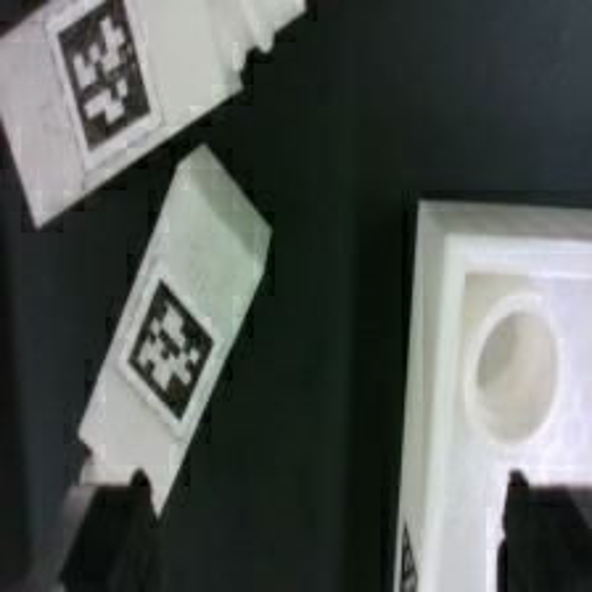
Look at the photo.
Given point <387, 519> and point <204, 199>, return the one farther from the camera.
Point <387, 519> is the farther one.

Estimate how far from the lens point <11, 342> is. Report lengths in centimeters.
About 16.1 centimeters from the camera.

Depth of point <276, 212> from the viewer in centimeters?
15.2 centimeters from the camera.

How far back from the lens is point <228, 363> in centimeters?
About 16.2 centimeters.

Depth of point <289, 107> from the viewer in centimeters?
Point <289, 107> sits about 14.6 centimeters away.

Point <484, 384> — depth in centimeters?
Maybe 15.3 centimeters.

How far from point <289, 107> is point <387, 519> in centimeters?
Looks like 10.2 centimeters.

